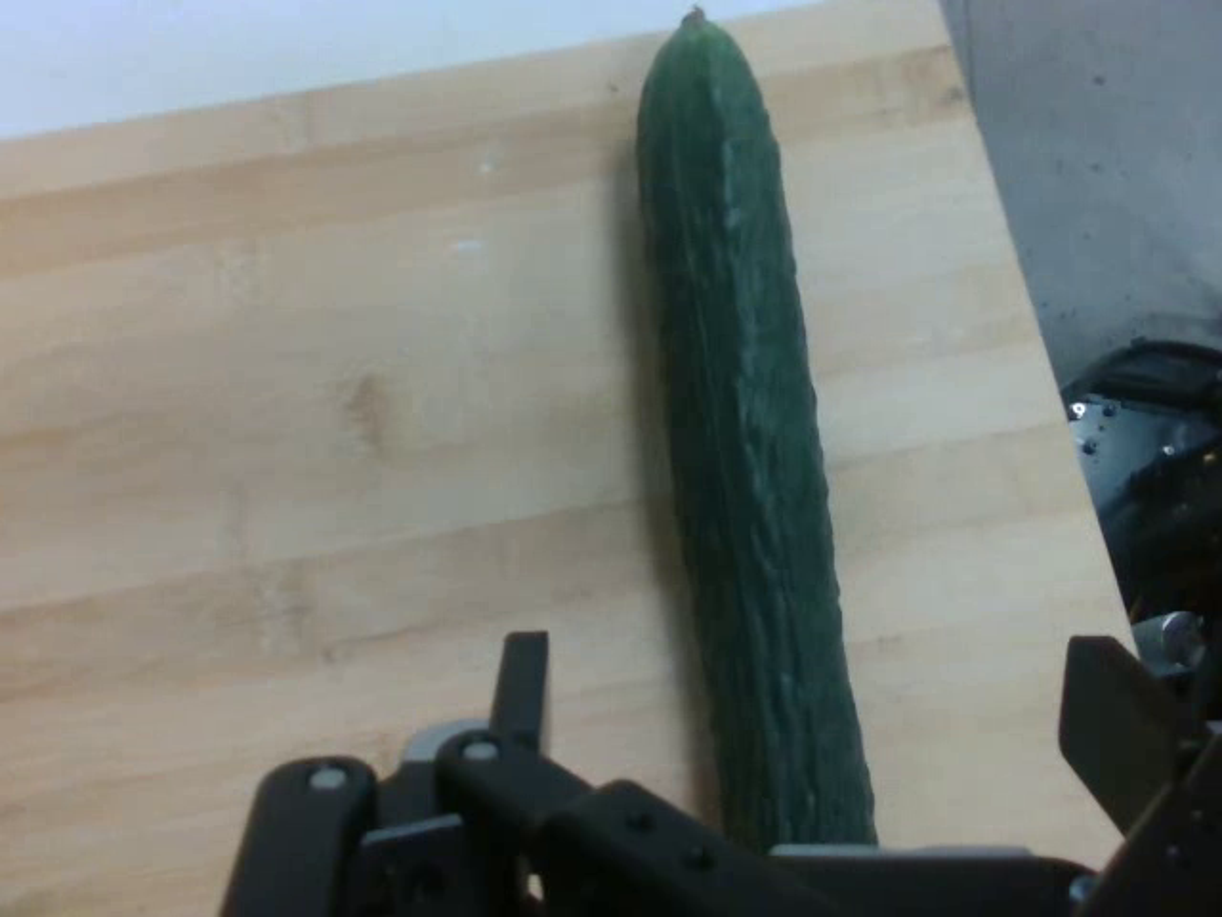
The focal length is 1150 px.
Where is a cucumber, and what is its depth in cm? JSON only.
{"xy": [739, 396], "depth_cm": 28.3}
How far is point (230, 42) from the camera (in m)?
0.355
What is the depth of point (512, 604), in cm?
30.5
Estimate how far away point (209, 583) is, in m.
0.306
